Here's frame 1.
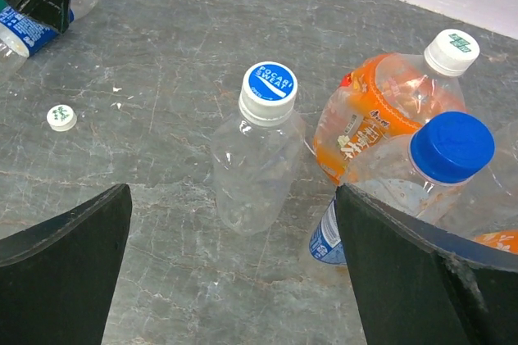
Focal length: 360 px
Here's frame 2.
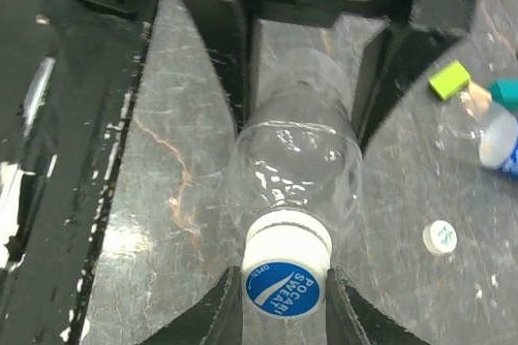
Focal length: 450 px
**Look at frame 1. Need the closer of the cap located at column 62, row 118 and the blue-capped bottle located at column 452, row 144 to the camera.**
blue-capped bottle

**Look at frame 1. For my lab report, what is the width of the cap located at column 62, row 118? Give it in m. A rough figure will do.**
0.03

